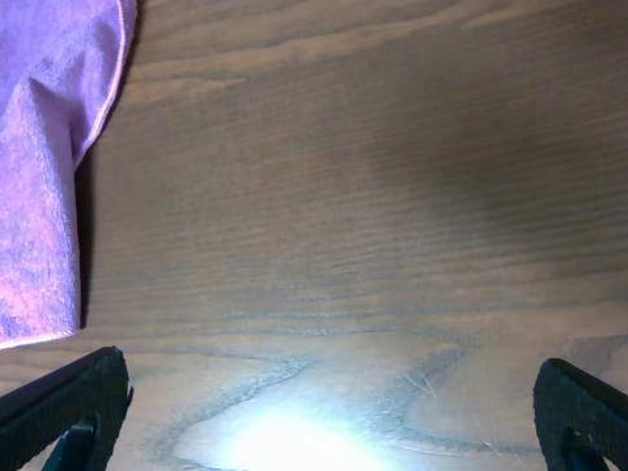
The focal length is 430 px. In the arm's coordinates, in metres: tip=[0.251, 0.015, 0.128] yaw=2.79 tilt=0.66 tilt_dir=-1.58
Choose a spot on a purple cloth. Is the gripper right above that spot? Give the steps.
Purple cloth: pixel (21, 59)
Where the gripper would land: (396, 344)
Gap right in the image ≈ -0.280 m
Gap up in the image ≈ 0.207 m
Image right, in the arm's axes = (cos(yaw), sin(yaw)) = (cos(2.79), sin(2.79)) = (-0.939, 0.344)
Image up, in the arm's axes = (-sin(yaw), cos(yaw)) = (-0.344, -0.939)
Move = gap right × image right + gap up × image up = -0.280 × (-0.939, 0.344) + 0.207 × (-0.344, -0.939) = (0.192, -0.291) m
Goal = tip + move = (0.251, 0.015) + (0.192, -0.291) = (0.443, -0.276) m
Length of the move = √(0.192² + (-0.291)²) = 0.349 m
Lined up (within 0.02 m)? 0.349 ≥ 0.02, so no
